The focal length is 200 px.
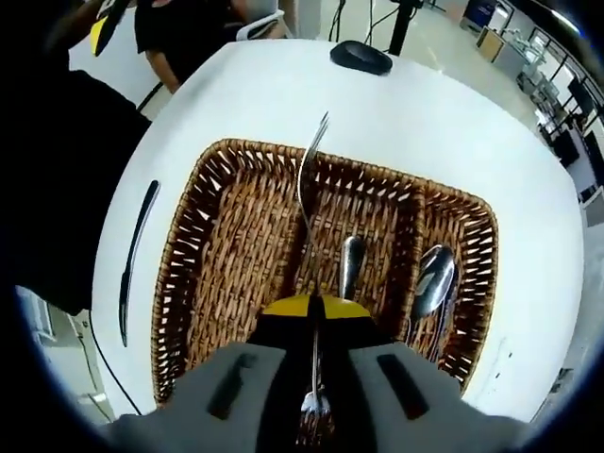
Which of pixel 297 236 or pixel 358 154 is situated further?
pixel 358 154

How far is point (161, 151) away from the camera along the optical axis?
0.205m

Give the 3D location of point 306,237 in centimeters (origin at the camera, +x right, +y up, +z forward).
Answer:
(-0.5, -2.2, 16.4)

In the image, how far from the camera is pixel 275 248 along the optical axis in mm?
160

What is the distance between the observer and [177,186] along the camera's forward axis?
7.36 inches

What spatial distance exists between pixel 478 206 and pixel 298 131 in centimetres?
19.0

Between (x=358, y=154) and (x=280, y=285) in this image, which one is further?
(x=358, y=154)

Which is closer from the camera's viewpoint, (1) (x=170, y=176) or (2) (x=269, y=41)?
(1) (x=170, y=176)

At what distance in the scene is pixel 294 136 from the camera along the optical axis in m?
0.203

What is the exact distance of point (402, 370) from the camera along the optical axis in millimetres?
45

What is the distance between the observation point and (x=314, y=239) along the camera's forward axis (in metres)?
0.162

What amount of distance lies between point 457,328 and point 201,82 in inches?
18.91

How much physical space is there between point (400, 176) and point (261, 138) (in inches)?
5.84

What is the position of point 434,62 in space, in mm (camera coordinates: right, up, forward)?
(1621, 1955, 1715)

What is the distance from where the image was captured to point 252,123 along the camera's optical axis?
0.211 m

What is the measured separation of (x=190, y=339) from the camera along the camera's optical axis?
0.131 metres

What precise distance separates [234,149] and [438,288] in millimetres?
195

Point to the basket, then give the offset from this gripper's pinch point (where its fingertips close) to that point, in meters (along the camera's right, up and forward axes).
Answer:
(203,255), offset (-0.109, 0.015, 0.030)

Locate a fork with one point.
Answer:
[310,154]
